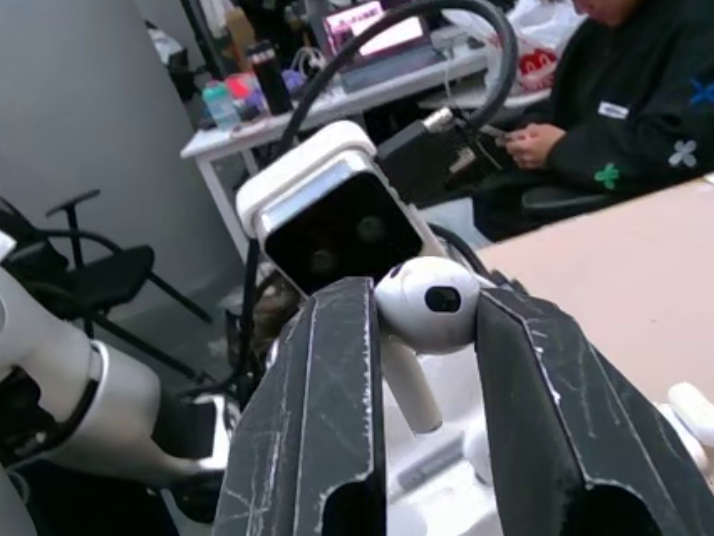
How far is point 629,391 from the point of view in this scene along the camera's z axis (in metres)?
0.07

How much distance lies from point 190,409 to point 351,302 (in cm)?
32.5

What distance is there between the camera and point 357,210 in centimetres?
19.4

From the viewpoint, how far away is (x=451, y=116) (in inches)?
8.00

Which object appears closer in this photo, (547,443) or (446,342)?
(547,443)

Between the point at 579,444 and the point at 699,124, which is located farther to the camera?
the point at 699,124

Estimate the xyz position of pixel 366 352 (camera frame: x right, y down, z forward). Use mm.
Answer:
(1, 9, 73)

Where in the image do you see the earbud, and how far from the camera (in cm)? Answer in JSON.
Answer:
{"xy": [426, 309], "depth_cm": 9.7}

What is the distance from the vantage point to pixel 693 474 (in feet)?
0.20

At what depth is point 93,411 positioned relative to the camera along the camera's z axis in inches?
12.93

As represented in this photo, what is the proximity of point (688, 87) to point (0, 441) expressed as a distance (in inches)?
37.38

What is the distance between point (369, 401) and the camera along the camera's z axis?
0.07m

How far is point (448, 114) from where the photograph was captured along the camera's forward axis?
20.3cm

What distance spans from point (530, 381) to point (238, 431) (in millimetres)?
31

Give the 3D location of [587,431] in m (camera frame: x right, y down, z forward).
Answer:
(0.022, 0.016, 0.064)

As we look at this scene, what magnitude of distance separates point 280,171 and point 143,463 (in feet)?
0.76

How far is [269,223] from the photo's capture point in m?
0.19

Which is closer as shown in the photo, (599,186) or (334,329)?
(334,329)
